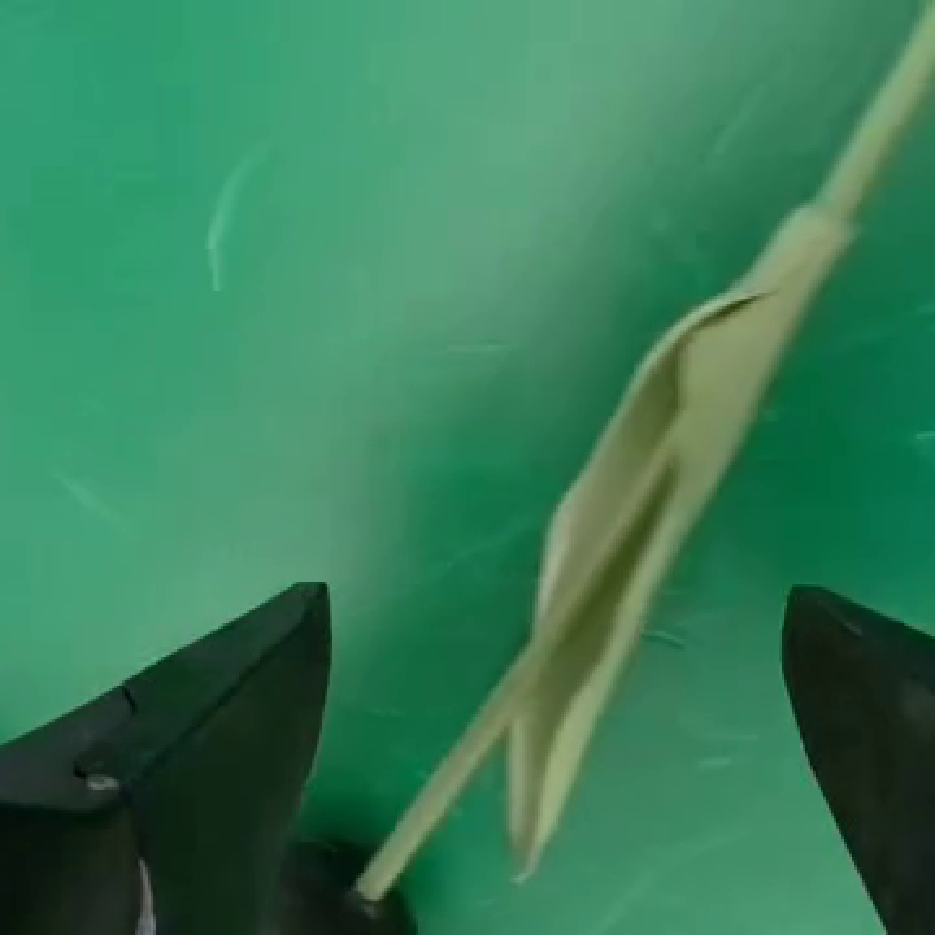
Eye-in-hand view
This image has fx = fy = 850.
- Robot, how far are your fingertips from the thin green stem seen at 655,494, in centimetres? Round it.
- 3 centimetres.
